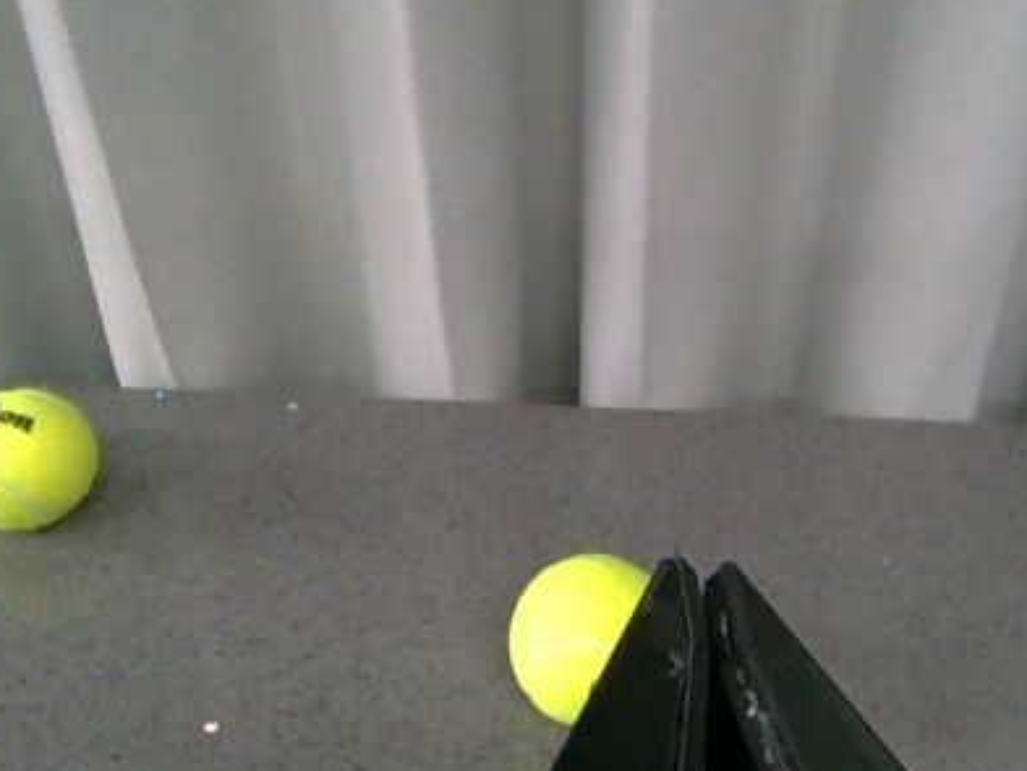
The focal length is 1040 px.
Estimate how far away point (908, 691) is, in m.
0.441
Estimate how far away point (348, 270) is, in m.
0.607
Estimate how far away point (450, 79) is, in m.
0.511
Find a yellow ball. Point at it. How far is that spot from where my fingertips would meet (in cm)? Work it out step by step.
Where the fingertips would meet: pixel (674, 591), depth ~ 10.0 cm
Yellow ball: pixel (568, 633), depth ~ 39.0 cm
Ahead = object depth - fingertip depth = 39.0 - 10.0 = 29.0 cm
Right of the fingertips ~ -1.7 cm
Down from the fingertips ~ 8.1 cm
Straight-line distance = sqrt(ahead**2 + right**2 + down**2) = sqrt(29.0**2 + (-1.7)**2 + 8.1**2) = 30.2 cm
